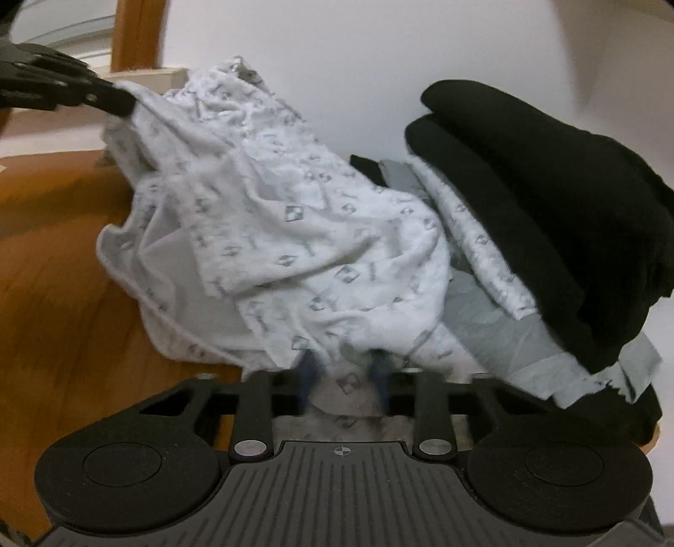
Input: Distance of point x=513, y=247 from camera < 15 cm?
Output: no
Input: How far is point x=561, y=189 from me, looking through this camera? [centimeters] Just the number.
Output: 15.0
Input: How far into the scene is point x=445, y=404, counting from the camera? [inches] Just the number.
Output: 2.8
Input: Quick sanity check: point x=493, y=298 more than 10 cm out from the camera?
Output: yes
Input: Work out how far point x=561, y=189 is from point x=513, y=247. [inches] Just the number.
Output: 2.3
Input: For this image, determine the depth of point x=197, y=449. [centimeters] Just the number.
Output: 5.2
